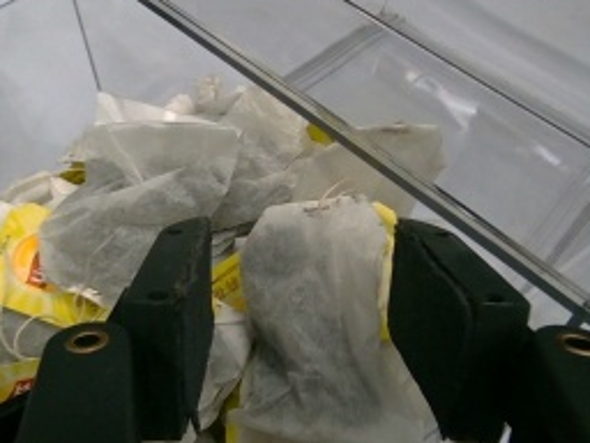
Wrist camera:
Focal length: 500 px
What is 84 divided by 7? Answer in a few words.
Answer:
It is 12
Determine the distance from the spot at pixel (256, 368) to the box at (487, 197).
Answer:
Around 16.4 cm, point to point.
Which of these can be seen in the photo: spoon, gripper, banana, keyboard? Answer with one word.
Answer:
Gripper
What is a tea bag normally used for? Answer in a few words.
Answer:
Brewing a cup of tea
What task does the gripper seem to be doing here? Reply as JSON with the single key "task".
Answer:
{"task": "picking up a tea bag from a pile"}
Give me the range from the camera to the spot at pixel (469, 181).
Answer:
Close to 24.0 cm.
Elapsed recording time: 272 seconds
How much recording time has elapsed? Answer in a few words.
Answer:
272 seconds
